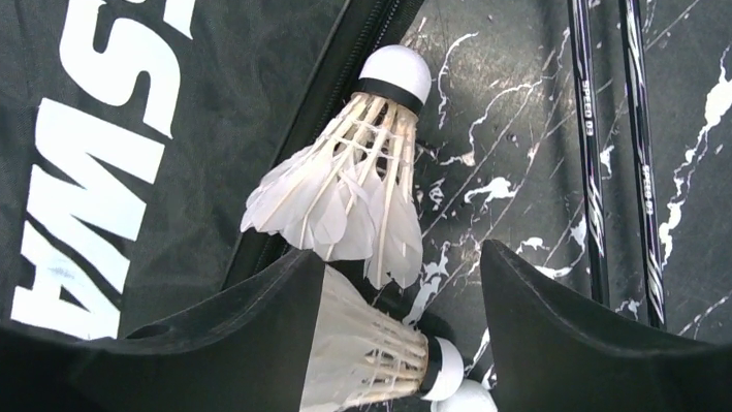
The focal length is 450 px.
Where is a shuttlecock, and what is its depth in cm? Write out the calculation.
Position in the image: (330, 199)
Endpoints: (324, 258), (412, 51)
Apparent size = sqrt((412 - 324)**2 + (258 - 51)**2) = 225 px
True size ~ 8.1 cm
Distance = focal length * true size / apparent size = 450 * 8.1 / 225 = 16.2 cm
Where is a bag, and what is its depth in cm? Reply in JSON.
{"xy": [169, 52], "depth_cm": 17.7}
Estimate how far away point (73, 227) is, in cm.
19.0
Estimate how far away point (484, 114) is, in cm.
18.4
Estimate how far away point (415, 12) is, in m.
0.175
